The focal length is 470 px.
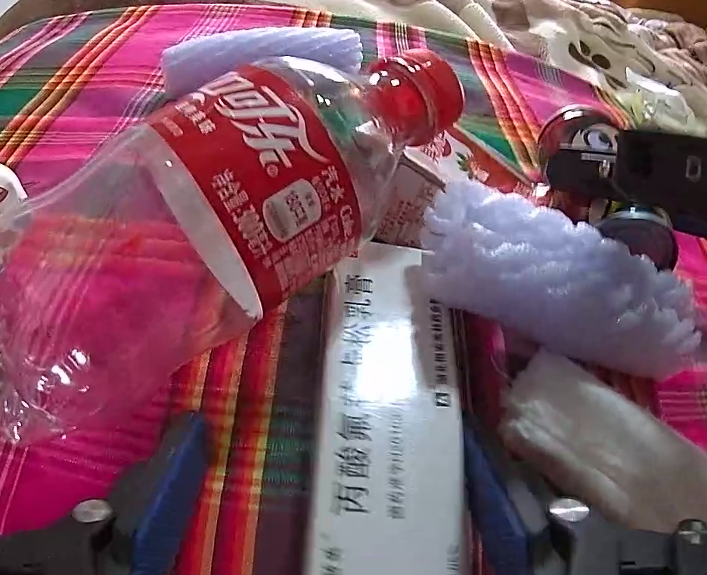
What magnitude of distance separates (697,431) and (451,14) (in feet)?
1.897

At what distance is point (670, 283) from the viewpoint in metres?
0.130

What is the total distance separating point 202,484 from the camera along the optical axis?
105 millimetres

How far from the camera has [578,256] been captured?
0.373ft

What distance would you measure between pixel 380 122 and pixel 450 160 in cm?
4.7

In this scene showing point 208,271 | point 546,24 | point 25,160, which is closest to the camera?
point 208,271

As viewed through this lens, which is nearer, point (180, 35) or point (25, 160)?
point (25, 160)

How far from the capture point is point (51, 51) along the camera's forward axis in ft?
0.805

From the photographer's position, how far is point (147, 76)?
23.5 centimetres

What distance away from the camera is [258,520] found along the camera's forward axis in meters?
0.105

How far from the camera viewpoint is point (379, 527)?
0.316ft

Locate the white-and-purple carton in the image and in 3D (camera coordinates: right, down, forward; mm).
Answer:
(387, 486), at (8, 47, 103)

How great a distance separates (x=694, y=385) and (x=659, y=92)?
52.2cm

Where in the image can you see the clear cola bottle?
[186, 236]

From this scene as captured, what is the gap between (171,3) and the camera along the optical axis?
1.401ft

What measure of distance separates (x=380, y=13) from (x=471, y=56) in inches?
11.56

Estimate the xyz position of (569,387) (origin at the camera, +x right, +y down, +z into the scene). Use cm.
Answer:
(6.3, 2.9, 12.3)

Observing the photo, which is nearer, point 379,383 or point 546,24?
point 379,383

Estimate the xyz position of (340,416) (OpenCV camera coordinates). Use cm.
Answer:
(-0.3, 3.2, 11.2)
